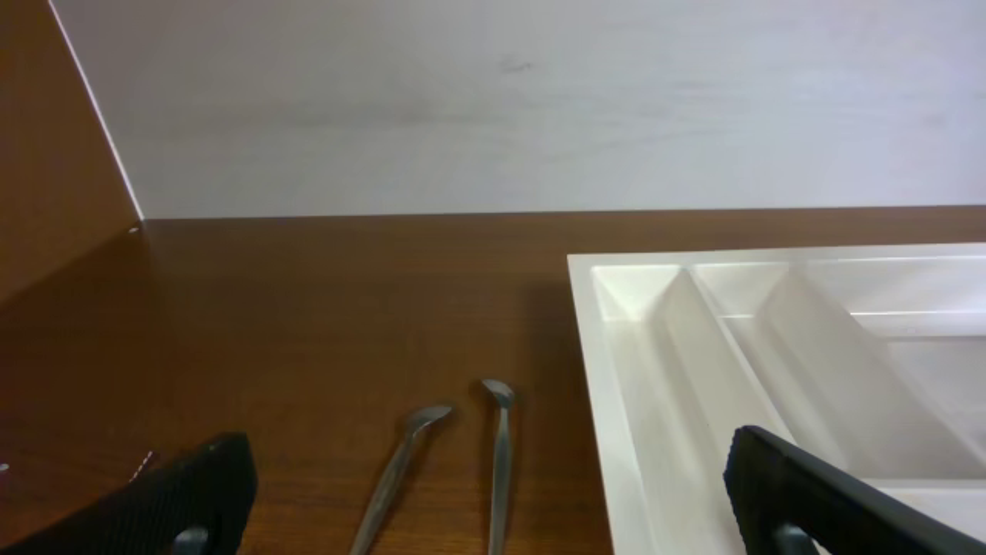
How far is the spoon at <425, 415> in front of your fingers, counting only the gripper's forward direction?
19.1 cm
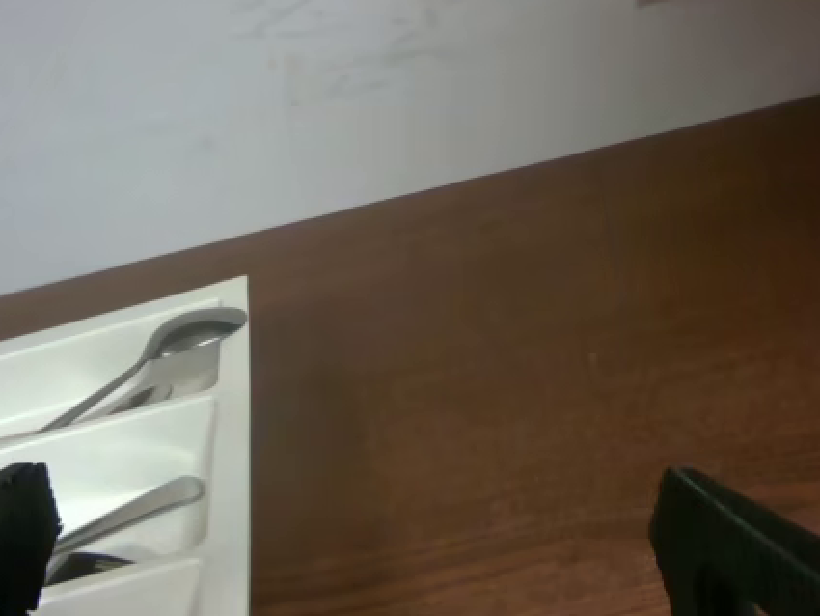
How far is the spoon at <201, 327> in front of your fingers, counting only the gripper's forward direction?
27.0 cm
